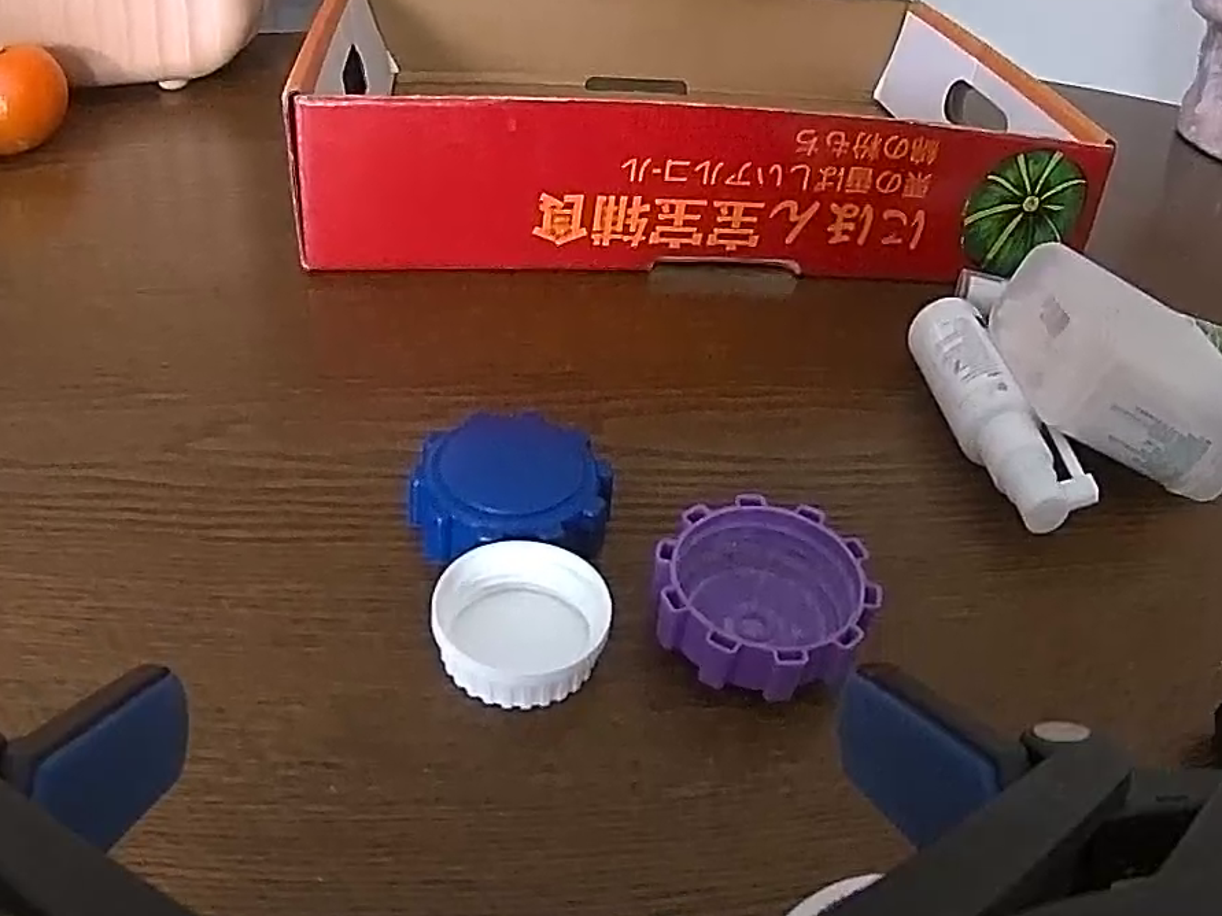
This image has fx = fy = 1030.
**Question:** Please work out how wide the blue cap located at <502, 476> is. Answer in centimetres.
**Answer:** about 5.3 cm

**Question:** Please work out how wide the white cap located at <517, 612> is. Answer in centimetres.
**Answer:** about 4.0 cm

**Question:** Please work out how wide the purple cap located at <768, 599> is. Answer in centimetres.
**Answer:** about 5.2 cm

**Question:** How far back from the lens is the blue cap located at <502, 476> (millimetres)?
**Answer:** about 267 mm

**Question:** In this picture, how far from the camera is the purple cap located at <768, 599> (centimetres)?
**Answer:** about 23.4 cm

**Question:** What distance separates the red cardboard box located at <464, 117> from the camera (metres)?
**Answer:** about 0.341 m

